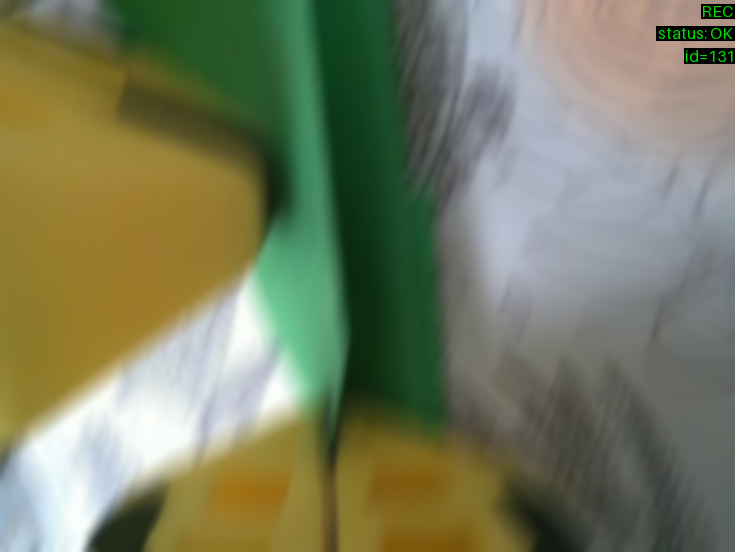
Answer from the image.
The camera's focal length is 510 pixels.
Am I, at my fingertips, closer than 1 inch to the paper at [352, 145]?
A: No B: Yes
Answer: A
